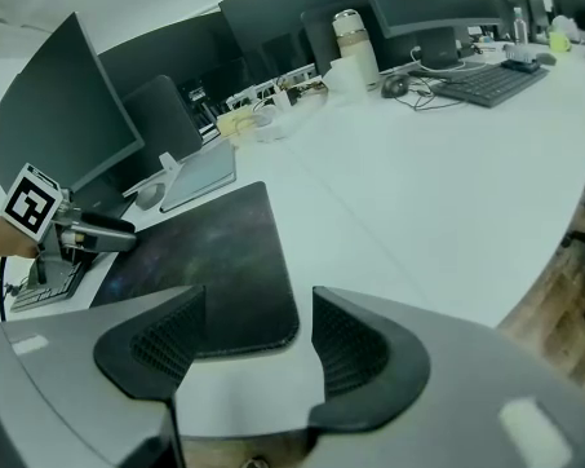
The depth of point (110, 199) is 37.2 cm.
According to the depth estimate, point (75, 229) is 15.8 cm from the camera.
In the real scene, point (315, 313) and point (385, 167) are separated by 16.8 cm, point to point.
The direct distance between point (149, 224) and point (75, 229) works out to 12.8 cm.
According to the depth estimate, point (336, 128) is 30.9 cm from the camera.
